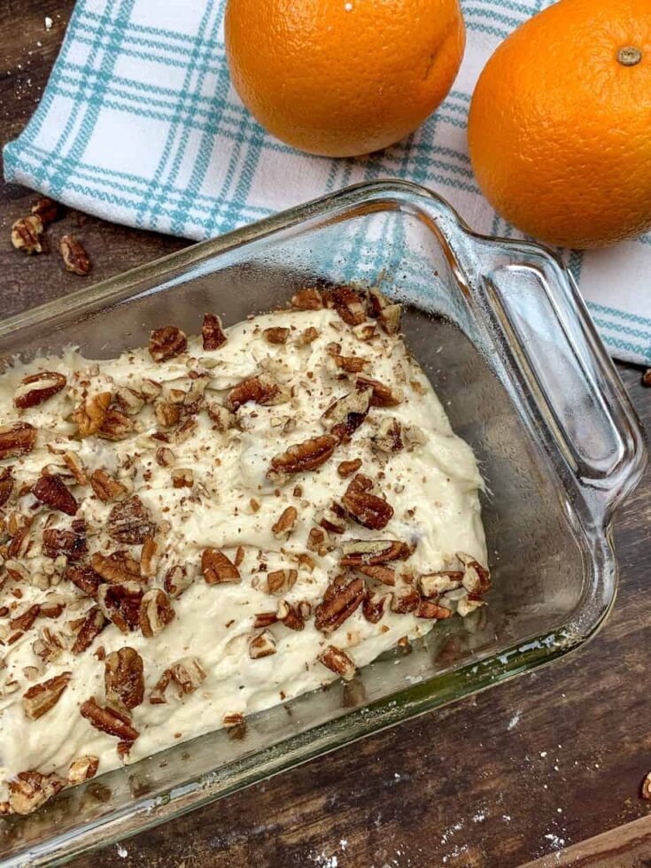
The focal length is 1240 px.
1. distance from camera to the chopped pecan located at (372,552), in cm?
34.4 centimeters
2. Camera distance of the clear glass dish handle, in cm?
35.1 centimeters
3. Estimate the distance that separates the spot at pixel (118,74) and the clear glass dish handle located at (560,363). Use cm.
16.7 centimeters
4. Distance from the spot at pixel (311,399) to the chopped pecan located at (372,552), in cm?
4.7 centimeters
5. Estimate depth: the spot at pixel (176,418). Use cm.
35.5 centimeters
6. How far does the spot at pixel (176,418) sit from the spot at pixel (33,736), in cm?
9.6 centimeters
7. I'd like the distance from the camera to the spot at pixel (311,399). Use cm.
35.4 centimeters
